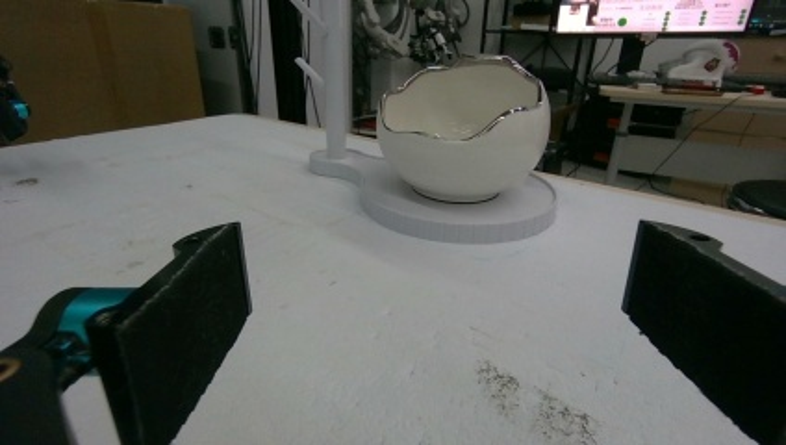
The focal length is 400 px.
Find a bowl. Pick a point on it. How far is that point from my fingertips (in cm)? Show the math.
Where the fingertips would meet: at (423, 253), depth ≈ 11.2 cm
Bowl: at (466, 115), depth ≈ 33.6 cm
Ahead = object depth - fingertip depth = 33.6 - 11.2 = 22.4 cm
Right of the fingertips ≈ 5.3 cm
Down from the fingertips ≈ -9.8 cm
Total distance = √(ahead² + right² + down²) = √(22.4² + 5.3² + (-9.8)²) = 25.0 cm
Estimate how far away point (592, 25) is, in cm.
149.2
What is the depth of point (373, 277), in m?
0.242
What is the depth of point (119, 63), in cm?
136.2
